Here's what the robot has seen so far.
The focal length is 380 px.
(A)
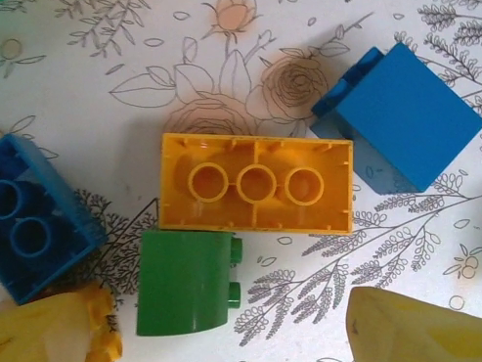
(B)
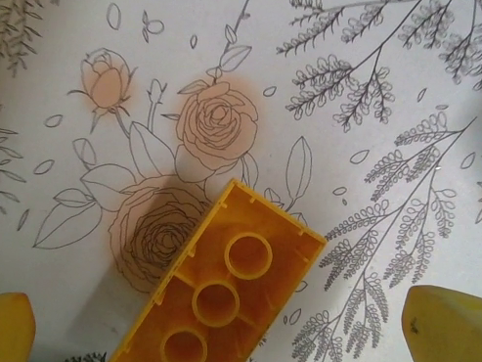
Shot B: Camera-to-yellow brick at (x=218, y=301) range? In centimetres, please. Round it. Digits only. 11
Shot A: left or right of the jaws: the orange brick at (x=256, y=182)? right
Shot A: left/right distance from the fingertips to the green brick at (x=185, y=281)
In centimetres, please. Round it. left by 1
